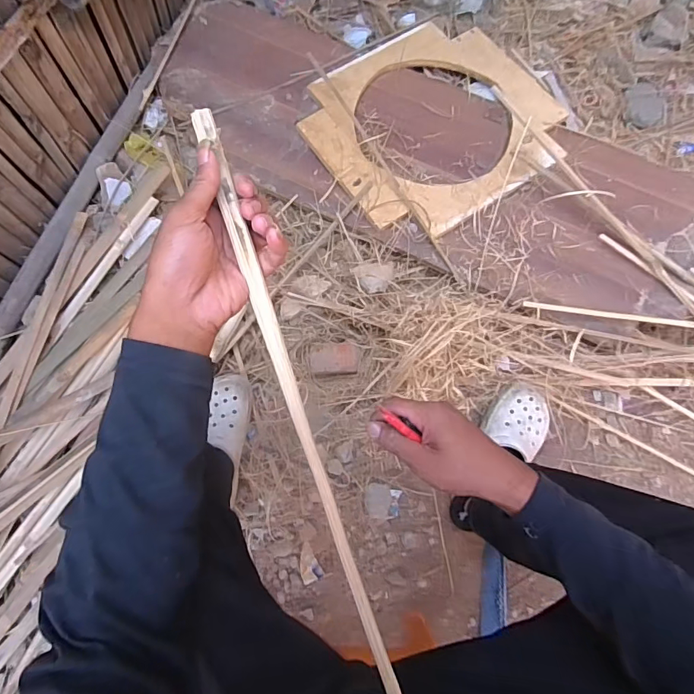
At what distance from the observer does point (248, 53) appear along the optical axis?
96.0 centimetres

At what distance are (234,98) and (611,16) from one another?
0.910 meters

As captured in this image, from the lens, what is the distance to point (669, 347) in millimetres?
892

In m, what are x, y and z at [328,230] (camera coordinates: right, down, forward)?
(-0.046, -0.237, 0.888)

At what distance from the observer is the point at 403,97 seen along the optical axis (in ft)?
3.216

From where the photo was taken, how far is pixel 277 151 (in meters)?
0.921

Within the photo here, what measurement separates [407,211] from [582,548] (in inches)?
25.75

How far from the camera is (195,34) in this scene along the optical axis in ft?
3.132

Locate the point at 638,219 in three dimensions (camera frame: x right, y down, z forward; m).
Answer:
(0.549, -0.253, 0.949)

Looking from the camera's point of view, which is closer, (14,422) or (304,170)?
(14,422)

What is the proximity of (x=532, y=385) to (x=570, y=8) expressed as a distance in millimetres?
940

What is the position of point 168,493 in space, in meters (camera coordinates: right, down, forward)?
(-0.122, 0.096, 0.292)

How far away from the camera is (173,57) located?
937mm

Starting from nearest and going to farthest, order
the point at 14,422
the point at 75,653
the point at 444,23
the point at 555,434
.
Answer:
the point at 75,653 → the point at 14,422 → the point at 555,434 → the point at 444,23

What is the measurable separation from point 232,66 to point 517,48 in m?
0.658

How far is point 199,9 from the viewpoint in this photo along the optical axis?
3.207ft

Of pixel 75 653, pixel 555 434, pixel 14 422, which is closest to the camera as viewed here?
pixel 75 653

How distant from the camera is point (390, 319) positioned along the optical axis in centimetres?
81.5

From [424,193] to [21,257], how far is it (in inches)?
31.68

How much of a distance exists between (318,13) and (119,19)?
0.475 metres

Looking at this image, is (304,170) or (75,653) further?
(304,170)

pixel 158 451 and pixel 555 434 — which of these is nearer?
pixel 158 451

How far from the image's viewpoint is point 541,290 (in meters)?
0.885
